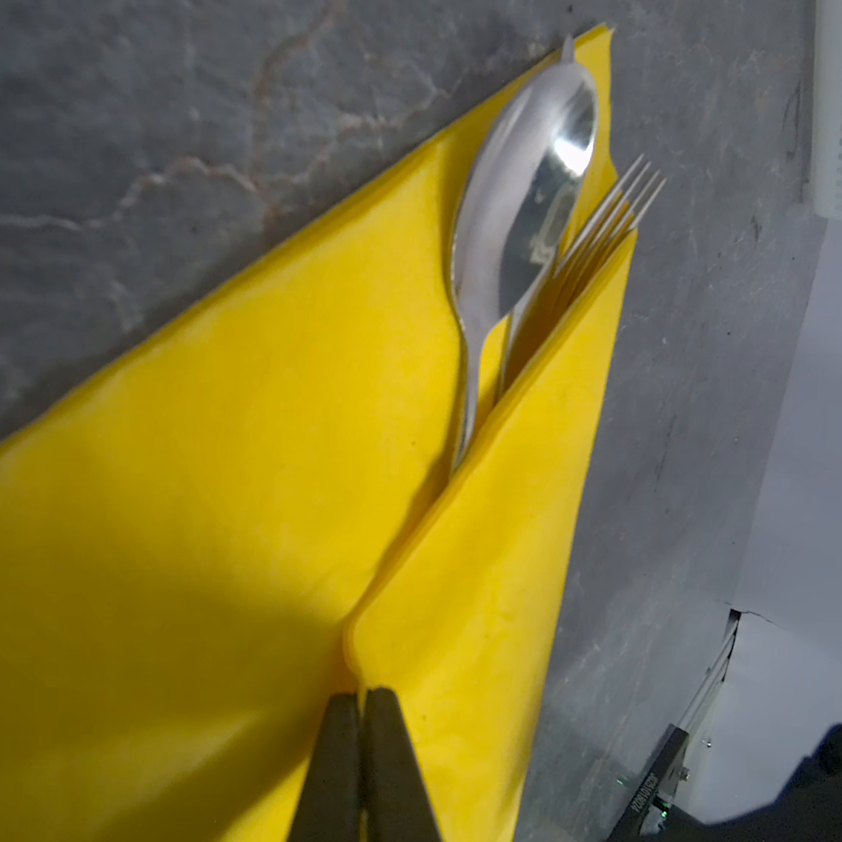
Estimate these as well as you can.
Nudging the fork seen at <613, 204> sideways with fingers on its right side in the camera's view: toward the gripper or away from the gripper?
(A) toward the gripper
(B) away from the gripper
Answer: (A) toward the gripper
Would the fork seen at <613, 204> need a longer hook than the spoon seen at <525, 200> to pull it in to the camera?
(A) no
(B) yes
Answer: (B) yes
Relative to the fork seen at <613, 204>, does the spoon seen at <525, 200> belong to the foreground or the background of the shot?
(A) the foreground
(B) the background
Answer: (A) the foreground
